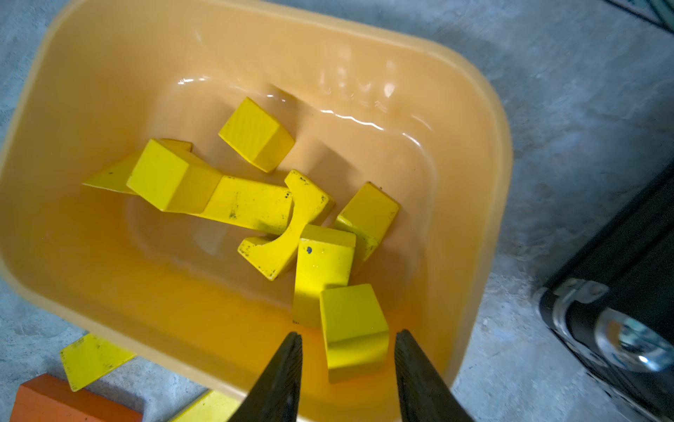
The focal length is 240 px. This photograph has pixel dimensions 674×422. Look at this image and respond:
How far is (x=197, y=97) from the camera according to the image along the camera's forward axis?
17.7 centimetres

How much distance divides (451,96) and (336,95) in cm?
7.6

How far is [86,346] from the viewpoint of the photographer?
6.57 inches

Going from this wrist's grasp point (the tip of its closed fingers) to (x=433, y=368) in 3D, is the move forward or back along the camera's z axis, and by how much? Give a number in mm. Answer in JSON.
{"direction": "back", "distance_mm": 22}

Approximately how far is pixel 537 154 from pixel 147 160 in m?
0.25

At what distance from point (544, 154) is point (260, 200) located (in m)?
0.19

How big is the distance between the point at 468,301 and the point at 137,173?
18.1 centimetres

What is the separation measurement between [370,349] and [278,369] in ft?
0.17

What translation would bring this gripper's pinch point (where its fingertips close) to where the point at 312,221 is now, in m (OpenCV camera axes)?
(-0.017, -0.044, 0.046)

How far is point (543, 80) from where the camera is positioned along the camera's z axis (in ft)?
0.54

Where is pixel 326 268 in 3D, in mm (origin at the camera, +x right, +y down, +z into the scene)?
(-8, 31, 133)

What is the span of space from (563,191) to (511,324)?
0.291 feet

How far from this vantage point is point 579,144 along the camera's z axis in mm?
159

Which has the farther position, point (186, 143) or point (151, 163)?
point (186, 143)

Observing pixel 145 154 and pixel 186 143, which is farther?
pixel 186 143

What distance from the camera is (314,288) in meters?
0.14

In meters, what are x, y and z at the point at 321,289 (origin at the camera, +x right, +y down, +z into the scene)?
(-0.011, 0.043, 0.135)

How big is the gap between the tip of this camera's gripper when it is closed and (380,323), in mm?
25

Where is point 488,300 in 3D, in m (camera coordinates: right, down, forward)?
(0.097, 0.056, 0.156)

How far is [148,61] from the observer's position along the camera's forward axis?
170mm

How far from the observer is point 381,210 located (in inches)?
5.84

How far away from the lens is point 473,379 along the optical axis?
0.502 ft

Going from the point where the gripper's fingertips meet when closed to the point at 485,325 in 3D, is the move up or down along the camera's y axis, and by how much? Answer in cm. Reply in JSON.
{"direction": "down", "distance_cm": 2.0}

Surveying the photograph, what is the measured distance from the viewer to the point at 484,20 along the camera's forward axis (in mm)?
171

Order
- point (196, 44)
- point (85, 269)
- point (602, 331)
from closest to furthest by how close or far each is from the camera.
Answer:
point (602, 331), point (85, 269), point (196, 44)

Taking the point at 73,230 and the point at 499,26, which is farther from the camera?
the point at 499,26

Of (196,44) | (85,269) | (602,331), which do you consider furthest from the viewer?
(196,44)
